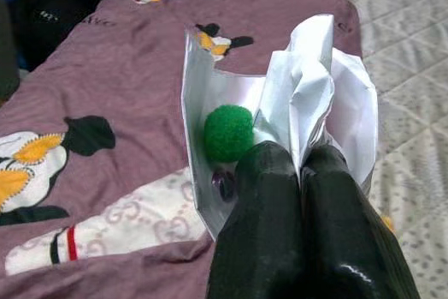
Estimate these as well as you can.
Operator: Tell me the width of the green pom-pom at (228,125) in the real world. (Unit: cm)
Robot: 1.4 cm.
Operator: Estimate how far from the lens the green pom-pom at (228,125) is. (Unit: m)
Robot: 0.102 m.
